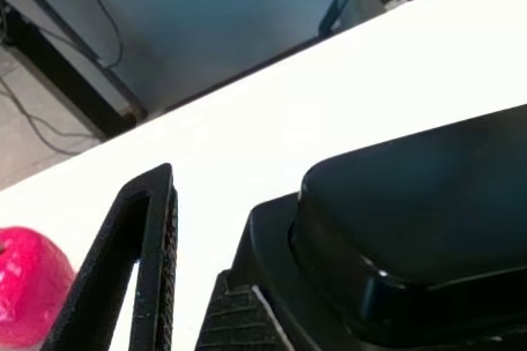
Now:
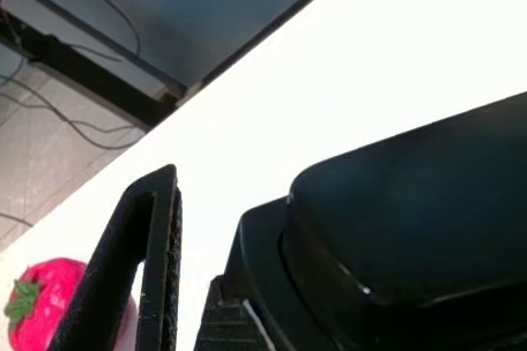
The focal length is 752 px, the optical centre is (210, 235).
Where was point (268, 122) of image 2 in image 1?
[266, 141]
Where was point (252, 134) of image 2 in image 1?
[247, 149]
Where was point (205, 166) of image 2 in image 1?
[191, 170]
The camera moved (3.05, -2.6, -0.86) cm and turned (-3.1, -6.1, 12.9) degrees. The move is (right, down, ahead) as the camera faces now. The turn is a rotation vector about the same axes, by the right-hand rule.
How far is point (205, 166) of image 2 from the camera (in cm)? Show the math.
Match in image 1: (191, 170)
Lens distortion: small
With the camera's turn undone = (191, 170) rotated by (3.1, 6.1, -12.9) degrees = (252, 126)
Shift in x = 252 - 205 = 47 px
Pixels from centre = 252 - 210 = 42 px
Depth = (focal length * move right - pixels from centre * move ahead) / shift = (752 * 3.05 - 42 * (-0.86)) / 47 = (2293.6 - (-36.12)) / 47 = 2329.72 / 47 = 49.6 cm
